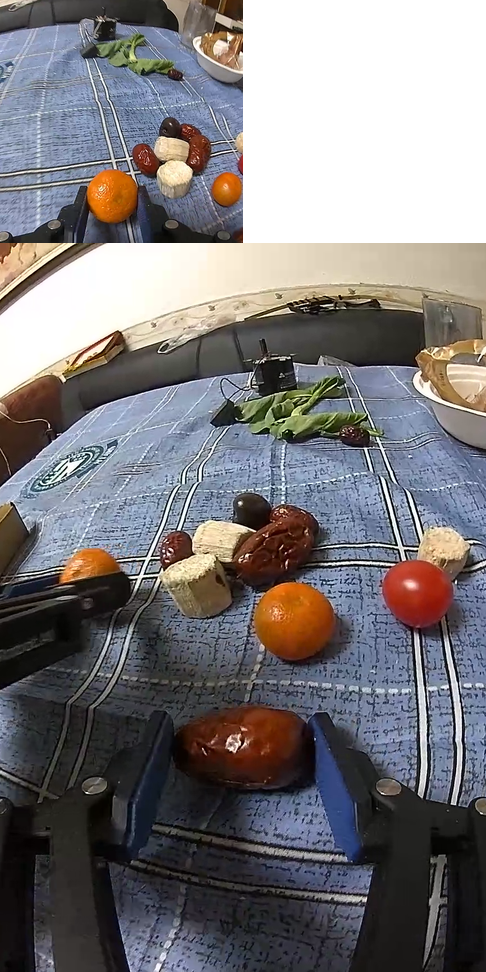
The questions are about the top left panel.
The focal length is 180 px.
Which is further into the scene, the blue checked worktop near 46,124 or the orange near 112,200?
Between the blue checked worktop near 46,124 and the orange near 112,200, the object deeper in the scene is the blue checked worktop.
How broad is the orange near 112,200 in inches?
In reality, the orange near 112,200 is 1.3 inches wide.
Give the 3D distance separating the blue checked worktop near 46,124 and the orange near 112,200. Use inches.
Between the blue checked worktop near 46,124 and the orange near 112,200, the distance is 4.9 inches.
